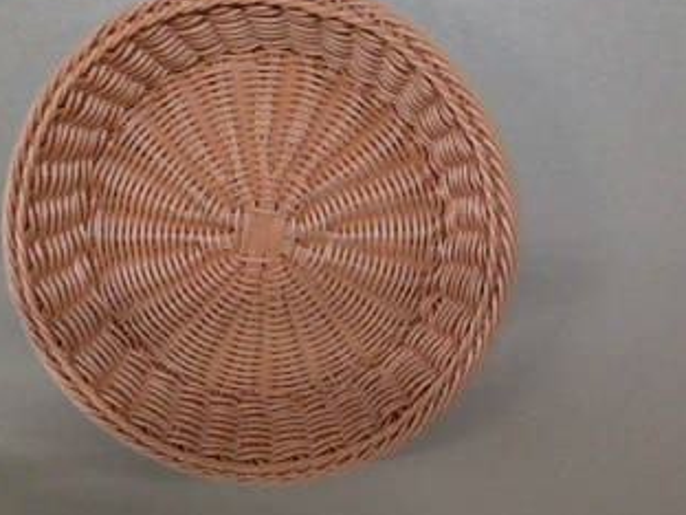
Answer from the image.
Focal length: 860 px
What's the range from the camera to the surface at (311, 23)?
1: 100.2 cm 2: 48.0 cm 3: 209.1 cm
2
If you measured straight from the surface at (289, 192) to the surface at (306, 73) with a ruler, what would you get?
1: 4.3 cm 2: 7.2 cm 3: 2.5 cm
2
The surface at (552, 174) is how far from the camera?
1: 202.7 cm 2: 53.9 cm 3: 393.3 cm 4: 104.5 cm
2
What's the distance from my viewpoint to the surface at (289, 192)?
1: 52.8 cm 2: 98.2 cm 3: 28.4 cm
1
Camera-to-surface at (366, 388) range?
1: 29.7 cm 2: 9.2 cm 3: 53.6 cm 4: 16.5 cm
3
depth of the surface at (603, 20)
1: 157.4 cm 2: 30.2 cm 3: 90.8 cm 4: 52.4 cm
4
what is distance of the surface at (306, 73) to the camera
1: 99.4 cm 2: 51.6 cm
2
